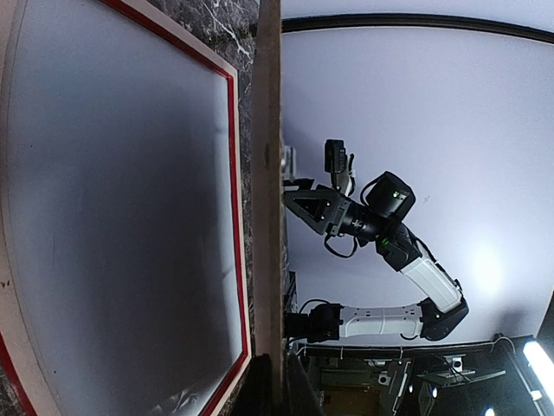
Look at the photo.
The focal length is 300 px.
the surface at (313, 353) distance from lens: 93 centimetres
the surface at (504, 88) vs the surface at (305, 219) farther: the surface at (504, 88)
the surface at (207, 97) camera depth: 34 centimetres
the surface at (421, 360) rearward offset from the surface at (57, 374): 69 centimetres
